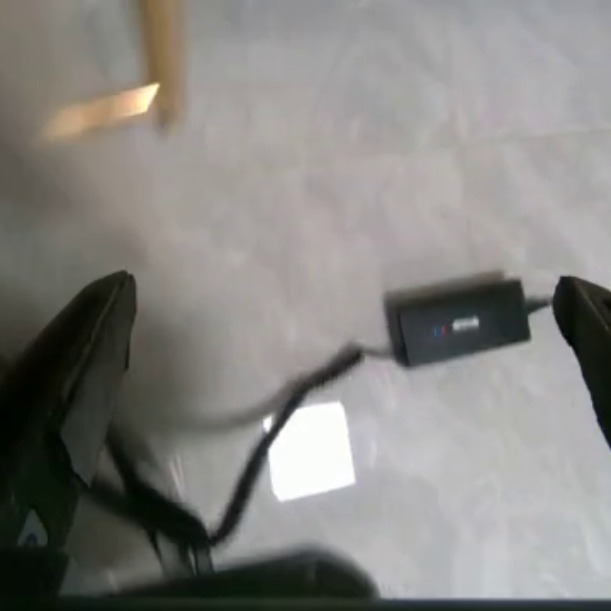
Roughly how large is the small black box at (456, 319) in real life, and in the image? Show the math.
True size ~ 20.8 cm
Edge pixels: (391, 332), (524, 306)
Size in pixels = sqrt((524 - 391)**2 + (332 - 306)**2) = 136 px
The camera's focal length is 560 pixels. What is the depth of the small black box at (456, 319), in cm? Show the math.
Depth = focal length * true size / size in pixels = 560 * 20.8 / 136 = 85.6 cm
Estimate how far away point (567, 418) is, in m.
0.89
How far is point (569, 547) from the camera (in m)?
0.91
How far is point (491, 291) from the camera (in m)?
0.83
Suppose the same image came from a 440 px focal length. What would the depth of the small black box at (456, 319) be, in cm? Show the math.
Depth = focal length * true size / size in pixels = 440 * 20.8 / 136 = 67.3 cm
